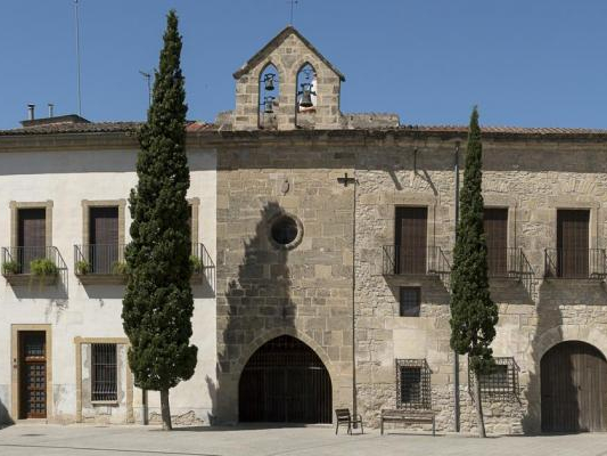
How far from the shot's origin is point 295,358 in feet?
72.4

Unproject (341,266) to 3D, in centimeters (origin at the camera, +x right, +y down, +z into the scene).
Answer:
(84, 85, 2149)

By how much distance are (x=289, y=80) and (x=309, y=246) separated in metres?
3.78

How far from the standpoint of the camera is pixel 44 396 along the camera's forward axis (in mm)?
22387

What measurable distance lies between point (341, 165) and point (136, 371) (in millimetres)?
6291

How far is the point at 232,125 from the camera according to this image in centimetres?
2211

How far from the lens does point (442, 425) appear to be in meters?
20.9

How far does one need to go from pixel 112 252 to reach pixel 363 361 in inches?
244

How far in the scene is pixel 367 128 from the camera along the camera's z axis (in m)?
21.6

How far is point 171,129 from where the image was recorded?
67.0 ft

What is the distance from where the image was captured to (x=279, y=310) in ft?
70.8

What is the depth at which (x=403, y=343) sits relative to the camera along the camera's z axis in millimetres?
21206

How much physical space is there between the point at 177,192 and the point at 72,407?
5.68 metres

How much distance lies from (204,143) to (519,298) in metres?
7.84

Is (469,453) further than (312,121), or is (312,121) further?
(312,121)

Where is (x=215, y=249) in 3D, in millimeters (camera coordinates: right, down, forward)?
(-1962, 472, 21866)

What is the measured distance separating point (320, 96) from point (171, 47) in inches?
139

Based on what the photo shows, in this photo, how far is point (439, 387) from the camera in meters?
21.1

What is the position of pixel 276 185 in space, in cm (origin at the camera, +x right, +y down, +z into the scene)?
(-61, -96, 2190)
